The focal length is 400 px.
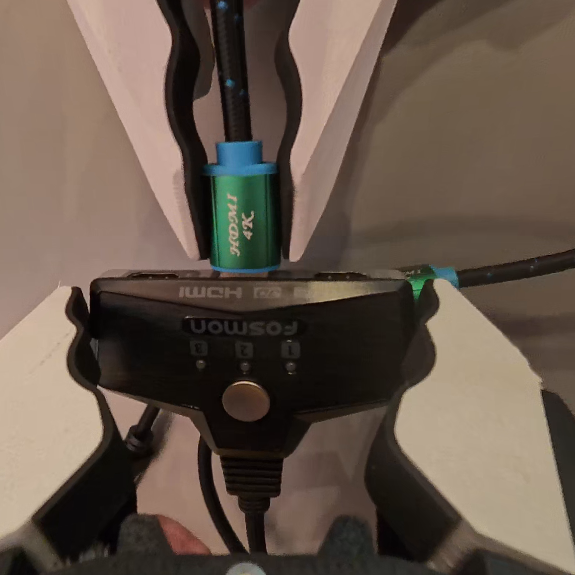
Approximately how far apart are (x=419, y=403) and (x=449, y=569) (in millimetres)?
28

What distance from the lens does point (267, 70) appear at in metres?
0.199

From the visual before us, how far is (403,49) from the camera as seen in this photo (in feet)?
0.635

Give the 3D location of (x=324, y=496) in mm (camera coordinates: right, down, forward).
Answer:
(18, 107, 200)

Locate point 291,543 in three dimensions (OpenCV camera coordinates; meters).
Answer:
(0.001, 0.134, 0.202)

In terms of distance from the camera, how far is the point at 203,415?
0.117 m

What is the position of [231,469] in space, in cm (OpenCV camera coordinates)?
(-1.9, 6.1, 12.7)

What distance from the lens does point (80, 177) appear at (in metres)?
0.210

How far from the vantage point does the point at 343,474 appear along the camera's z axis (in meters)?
0.199

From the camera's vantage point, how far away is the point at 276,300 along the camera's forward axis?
0.108 metres

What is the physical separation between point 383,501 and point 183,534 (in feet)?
0.591

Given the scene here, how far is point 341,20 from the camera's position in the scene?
0.087m

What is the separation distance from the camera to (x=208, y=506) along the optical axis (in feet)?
0.631

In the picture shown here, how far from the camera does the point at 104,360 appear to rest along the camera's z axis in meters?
0.114
